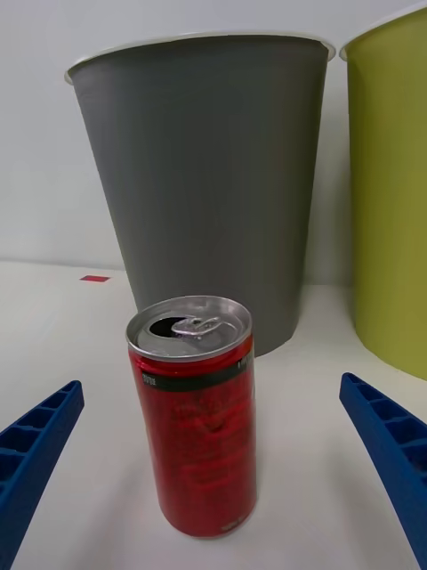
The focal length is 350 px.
Prompt: What is the depth value of pixel column 95, row 57? Report lengths in millimetres. Use a full sentence.
Response: In this image, the depth of pixel column 95, row 57 is roughly 202 mm.

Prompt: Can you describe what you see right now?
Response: An opened red drink can stands on a white surface between two blue gripper fingers, with a gray bin and a yellow-green bin behind it.

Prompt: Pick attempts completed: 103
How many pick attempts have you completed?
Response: I have completed 103 pick attempts.

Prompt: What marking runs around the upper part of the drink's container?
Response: A dark band runs around it just below the rim.

Prompt: What's the camera depth reading for the gray bin @ column 200, row 178? Report lengths in millimetres. Use a full sentence.
Response: The estimated depth of the gray bin @ column 200, row 178 from the camera is 225 mm.

